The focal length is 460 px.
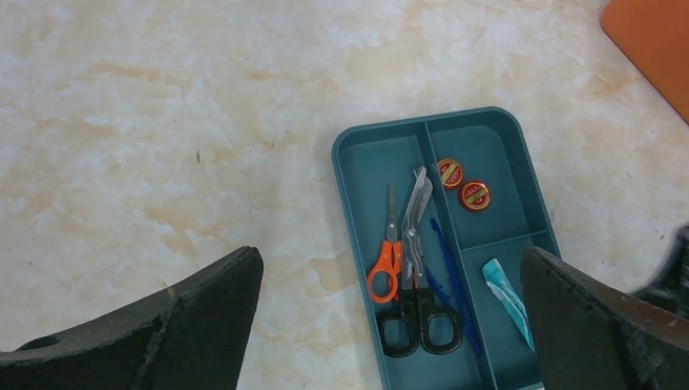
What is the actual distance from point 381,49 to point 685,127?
0.998 ft

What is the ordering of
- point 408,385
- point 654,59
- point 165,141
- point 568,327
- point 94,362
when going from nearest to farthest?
point 94,362 < point 568,327 < point 408,385 < point 165,141 < point 654,59

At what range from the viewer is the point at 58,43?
365 mm

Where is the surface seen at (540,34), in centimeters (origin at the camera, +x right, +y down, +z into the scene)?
(18.7, -15.3, 41.7)

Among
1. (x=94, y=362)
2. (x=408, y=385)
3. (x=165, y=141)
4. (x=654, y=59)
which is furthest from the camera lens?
(x=654, y=59)

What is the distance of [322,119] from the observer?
37.1 centimetres

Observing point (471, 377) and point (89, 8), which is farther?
point (89, 8)

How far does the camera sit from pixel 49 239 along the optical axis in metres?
0.329

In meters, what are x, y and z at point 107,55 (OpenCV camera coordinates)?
(-0.181, -0.107, 0.367)

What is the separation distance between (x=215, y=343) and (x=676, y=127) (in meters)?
0.470

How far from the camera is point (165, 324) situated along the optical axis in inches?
3.55

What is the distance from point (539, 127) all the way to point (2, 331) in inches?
16.85

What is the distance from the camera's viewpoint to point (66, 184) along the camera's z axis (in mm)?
339

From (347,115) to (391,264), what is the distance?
127 millimetres

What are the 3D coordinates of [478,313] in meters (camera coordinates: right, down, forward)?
(0.098, 0.087, 0.322)

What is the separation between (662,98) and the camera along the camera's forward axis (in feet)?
1.356

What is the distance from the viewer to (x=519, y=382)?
323 mm

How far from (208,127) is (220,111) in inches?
0.61

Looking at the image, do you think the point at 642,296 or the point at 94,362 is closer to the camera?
the point at 94,362

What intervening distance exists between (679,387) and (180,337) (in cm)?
9.0

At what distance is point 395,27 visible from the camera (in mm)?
401

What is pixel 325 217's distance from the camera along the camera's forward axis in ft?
1.153

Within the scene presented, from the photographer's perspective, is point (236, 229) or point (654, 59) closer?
point (236, 229)
